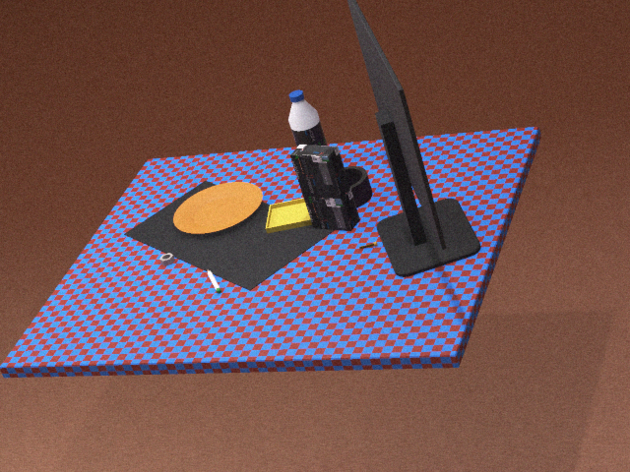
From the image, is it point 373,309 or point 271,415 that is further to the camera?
point 271,415

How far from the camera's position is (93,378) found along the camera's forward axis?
4.094 meters

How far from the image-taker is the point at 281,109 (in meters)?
5.122

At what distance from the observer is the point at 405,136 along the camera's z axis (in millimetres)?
2759

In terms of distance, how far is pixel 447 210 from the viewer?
309.3 centimetres

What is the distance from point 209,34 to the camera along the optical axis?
19.056 ft

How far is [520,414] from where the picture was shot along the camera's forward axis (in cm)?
350.6

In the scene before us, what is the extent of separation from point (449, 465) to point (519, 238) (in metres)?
0.872

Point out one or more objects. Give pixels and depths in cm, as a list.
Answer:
- plate (218, 207): 336.4 cm
- tray (287, 215): 325.7 cm

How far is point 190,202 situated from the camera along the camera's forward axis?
3400 mm

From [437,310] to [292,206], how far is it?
55.9 cm

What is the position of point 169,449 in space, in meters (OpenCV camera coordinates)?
(-0.345, 0.509, 3.745)

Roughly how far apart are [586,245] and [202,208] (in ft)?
3.666

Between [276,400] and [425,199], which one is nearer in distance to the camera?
[425,199]

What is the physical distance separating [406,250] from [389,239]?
0.061 m

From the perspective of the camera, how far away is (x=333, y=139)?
4.851 meters

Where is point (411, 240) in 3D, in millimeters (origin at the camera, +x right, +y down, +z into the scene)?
(187, 9, 3037)

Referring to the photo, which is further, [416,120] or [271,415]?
[416,120]
